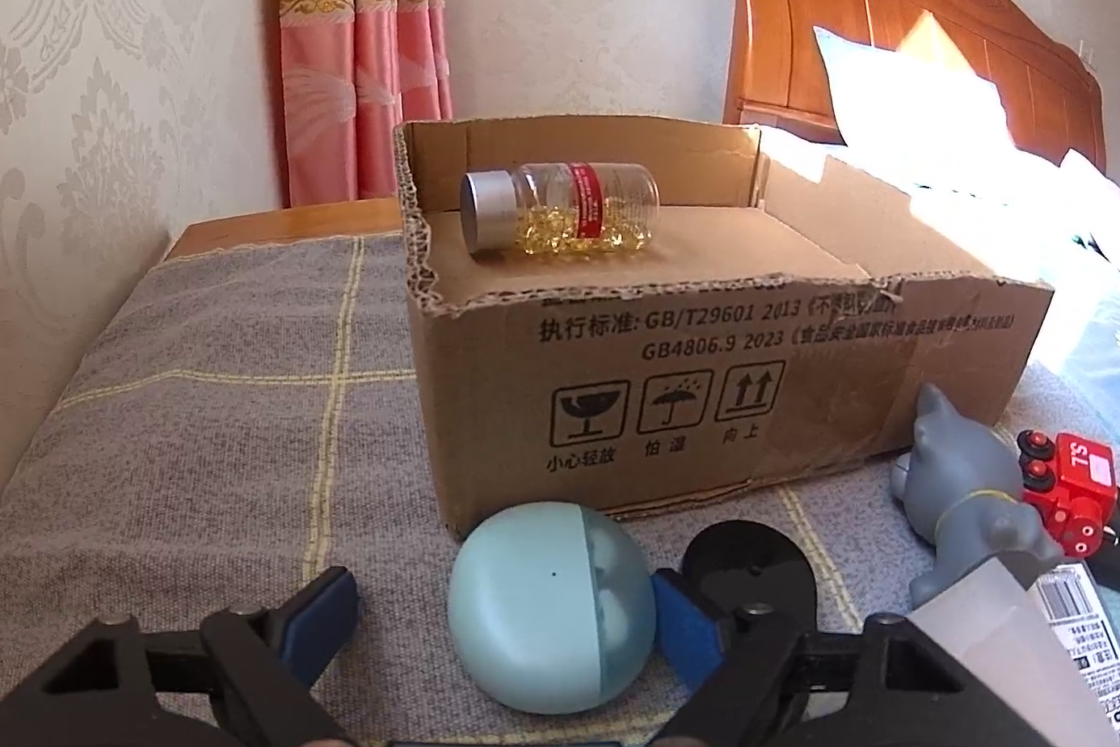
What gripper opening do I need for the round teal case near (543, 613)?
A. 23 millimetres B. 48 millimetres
B
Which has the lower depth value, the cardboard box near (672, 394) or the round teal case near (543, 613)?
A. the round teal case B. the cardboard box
A
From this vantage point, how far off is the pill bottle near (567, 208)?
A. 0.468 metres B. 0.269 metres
B
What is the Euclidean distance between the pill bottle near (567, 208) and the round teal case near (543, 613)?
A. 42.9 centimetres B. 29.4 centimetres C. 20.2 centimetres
C
